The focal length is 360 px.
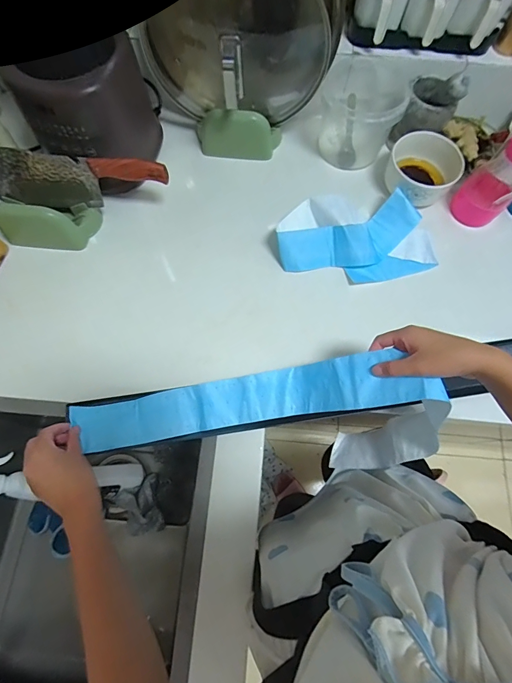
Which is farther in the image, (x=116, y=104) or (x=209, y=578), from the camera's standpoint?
(x=116, y=104)

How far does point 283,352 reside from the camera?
1.965 feet

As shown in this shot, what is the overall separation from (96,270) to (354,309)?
0.45 metres

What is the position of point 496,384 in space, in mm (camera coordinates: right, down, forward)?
(245, 44, 363)

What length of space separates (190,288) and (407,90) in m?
0.49

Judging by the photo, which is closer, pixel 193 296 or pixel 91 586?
pixel 91 586

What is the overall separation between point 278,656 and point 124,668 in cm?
14.5

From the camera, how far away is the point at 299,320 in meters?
0.61

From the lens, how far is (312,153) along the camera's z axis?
28.57 inches

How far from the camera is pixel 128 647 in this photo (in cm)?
33.6

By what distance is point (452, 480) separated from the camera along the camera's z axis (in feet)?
5.93

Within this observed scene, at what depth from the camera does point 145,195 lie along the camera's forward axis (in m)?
0.67

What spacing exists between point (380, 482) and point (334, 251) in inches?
14.79

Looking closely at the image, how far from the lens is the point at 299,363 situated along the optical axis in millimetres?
588

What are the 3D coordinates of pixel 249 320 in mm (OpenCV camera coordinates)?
(-11, -36, 617)

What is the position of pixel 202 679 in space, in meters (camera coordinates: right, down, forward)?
(-0.064, 0.404, 0.426)

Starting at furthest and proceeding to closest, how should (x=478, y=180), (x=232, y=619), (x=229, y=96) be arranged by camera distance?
(x=478, y=180) > (x=229, y=96) > (x=232, y=619)

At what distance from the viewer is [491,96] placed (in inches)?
25.81

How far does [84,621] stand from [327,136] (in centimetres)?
78.1

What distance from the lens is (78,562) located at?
1.226ft

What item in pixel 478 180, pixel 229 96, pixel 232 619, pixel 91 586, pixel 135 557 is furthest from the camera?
pixel 135 557

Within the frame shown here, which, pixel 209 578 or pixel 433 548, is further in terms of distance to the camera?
pixel 209 578

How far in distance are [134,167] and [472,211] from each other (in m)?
0.57
